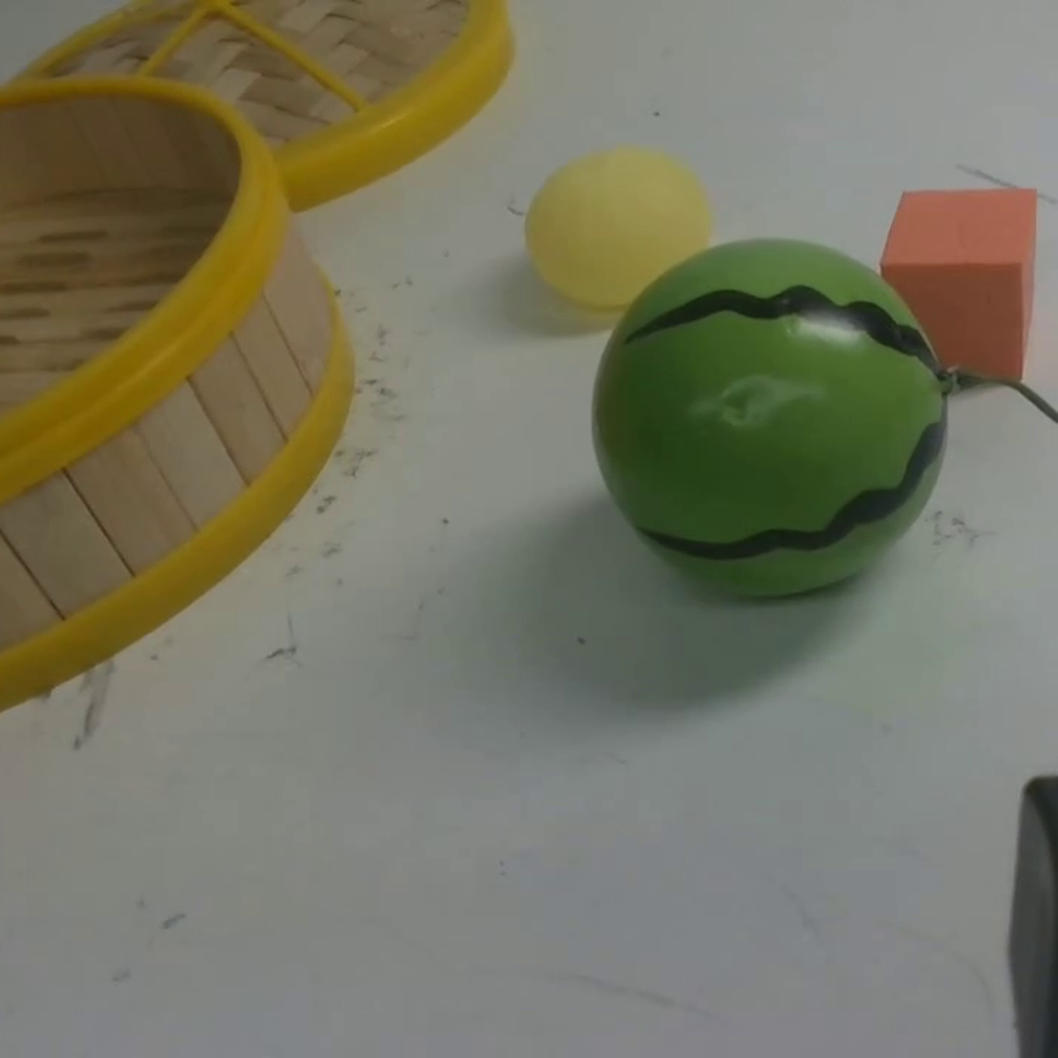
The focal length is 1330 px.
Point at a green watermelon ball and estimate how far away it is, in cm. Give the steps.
Location: (772, 419)
Edges: (729, 592), (908, 306)
Apparent span = √((908 - 729)² + (592 - 306)²) = 337 px
Actual span ≈ 7.0 cm
Distance = focal length · actual span / apparent span = 1330 · 7.0 / 337 = 27.6 cm
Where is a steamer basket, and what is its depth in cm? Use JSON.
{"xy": [16, 450], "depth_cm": 29.3}
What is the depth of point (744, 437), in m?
0.255
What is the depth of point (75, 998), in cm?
26.1
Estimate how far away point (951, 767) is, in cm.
26.3
